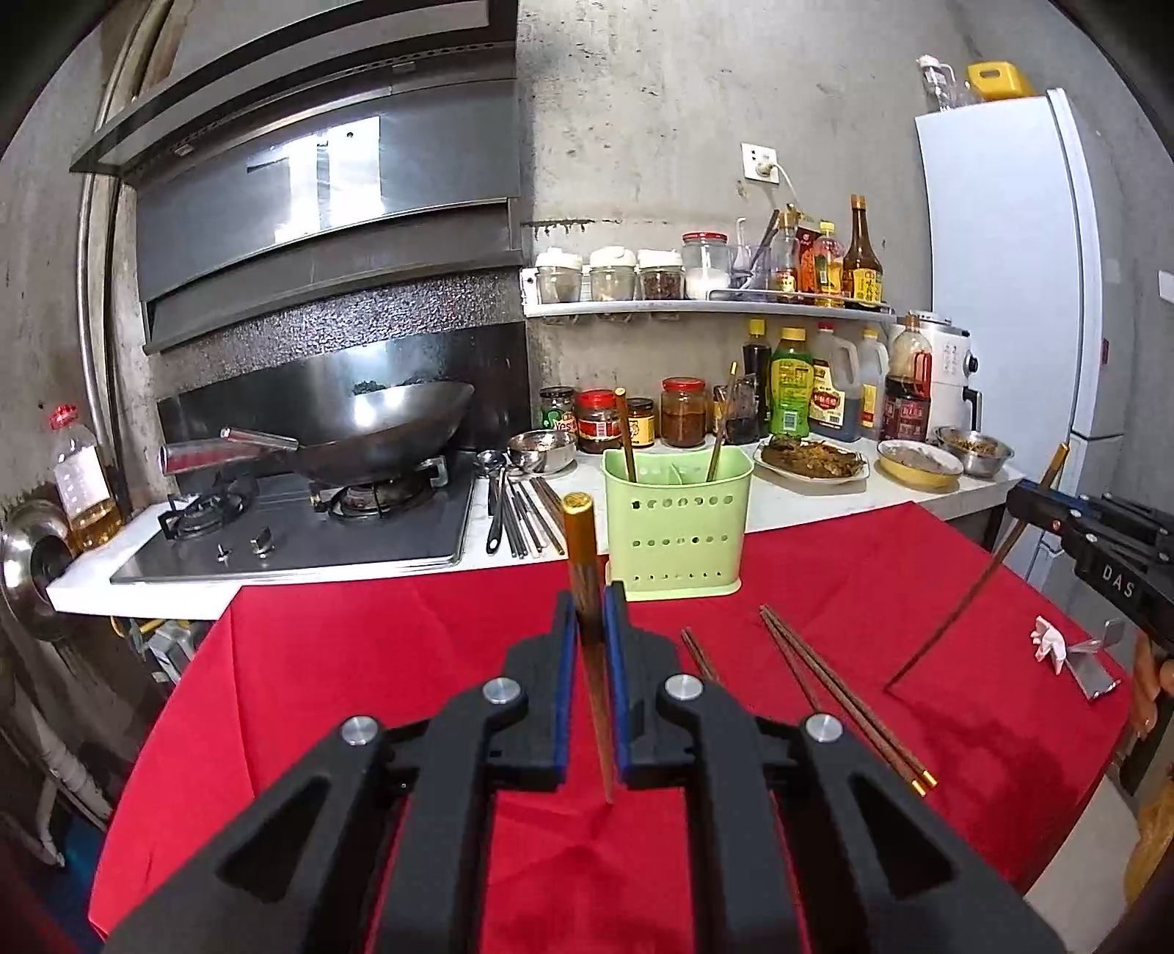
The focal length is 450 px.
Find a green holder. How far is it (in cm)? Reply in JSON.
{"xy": [676, 533], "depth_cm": 41.6}
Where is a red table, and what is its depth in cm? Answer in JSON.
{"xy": [382, 660], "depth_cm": 36.9}
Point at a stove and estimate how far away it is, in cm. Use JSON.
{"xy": [308, 529], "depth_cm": 60.2}
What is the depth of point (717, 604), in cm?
43.0
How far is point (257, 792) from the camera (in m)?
0.22
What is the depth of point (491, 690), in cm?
7.7
